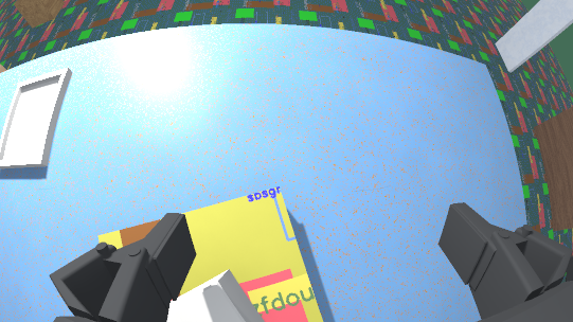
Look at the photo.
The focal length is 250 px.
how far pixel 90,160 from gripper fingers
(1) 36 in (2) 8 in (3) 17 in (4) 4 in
2
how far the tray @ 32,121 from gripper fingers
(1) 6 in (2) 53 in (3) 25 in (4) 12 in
4
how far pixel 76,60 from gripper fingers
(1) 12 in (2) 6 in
1
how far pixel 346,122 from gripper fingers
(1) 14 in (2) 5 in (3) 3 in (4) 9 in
2
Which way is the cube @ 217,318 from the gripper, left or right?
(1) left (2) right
1
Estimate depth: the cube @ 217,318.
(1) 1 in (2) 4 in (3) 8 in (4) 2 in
2
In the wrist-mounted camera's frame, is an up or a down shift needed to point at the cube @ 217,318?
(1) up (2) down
2
